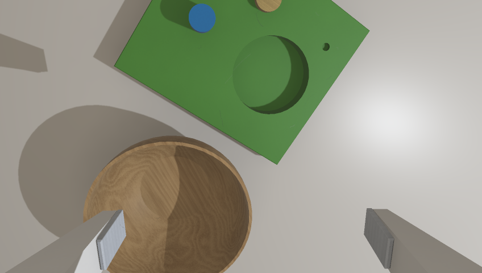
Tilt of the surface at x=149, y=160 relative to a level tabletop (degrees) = 40
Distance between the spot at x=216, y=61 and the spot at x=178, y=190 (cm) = 10.2
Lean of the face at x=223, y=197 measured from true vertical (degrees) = 41
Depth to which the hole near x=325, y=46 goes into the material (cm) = 0.3
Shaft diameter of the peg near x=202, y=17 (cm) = 1.6
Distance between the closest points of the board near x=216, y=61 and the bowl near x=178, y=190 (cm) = 1.4
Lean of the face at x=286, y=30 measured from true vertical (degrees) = 90
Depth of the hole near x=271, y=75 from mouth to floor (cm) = 1.3
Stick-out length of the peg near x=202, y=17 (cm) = 1.9
